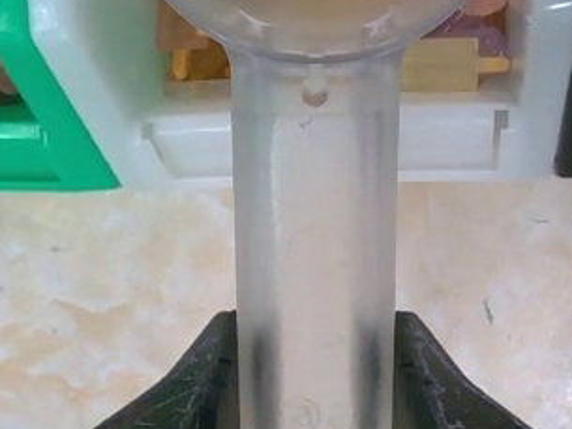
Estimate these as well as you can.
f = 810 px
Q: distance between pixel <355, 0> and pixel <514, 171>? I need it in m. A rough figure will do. Around 0.12 meters, point to point.
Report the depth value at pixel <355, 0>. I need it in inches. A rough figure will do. It's about 4 inches away.
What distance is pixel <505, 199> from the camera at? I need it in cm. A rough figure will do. It's roughly 25 centimeters from the lens.
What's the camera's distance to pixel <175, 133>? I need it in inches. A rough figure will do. Maybe 9 inches.
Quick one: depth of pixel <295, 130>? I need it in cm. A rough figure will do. Roughly 11 centimeters from the viewpoint.
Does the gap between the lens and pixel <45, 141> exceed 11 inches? no
